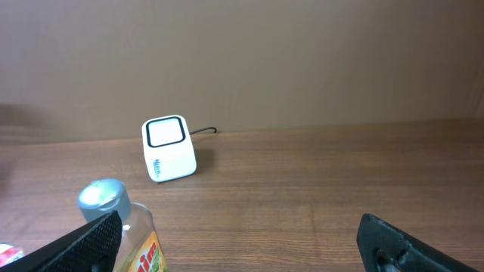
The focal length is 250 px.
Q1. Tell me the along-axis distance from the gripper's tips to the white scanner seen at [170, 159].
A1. I'd say 31.8 cm.

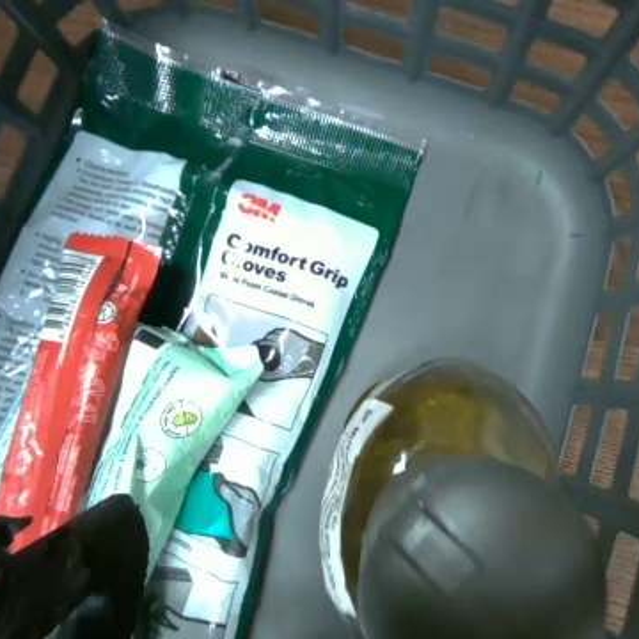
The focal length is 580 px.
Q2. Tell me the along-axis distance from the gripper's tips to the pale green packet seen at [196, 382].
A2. I'd say 8.8 cm.

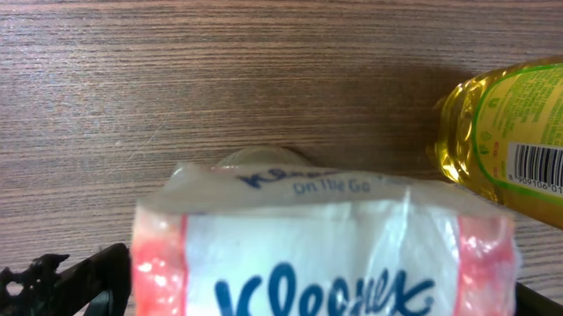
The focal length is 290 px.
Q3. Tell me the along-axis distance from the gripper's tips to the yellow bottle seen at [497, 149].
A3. I'd say 3.4 cm.

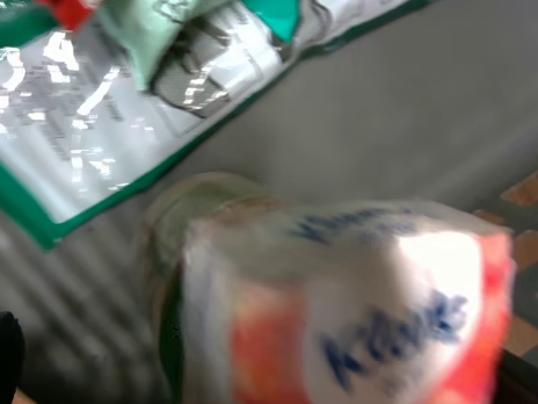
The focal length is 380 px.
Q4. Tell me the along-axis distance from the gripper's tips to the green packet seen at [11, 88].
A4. I'd say 6.4 cm.

